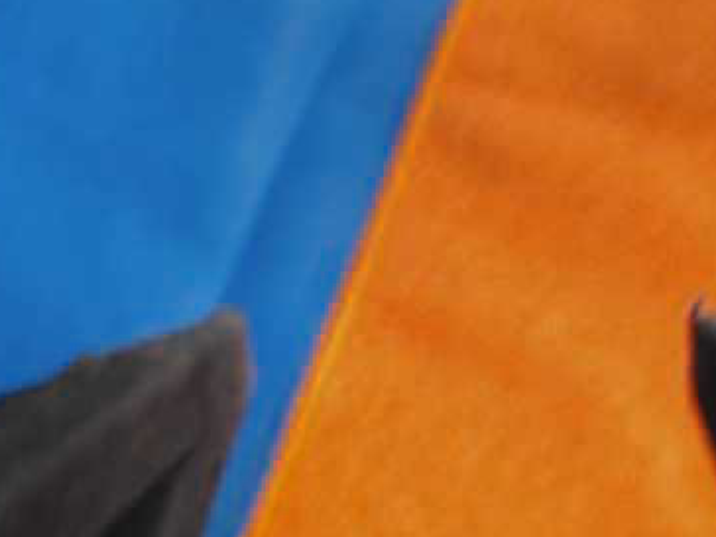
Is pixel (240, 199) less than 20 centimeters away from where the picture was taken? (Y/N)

N

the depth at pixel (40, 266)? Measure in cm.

30.6 centimeters

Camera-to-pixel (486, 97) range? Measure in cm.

33.3 centimeters

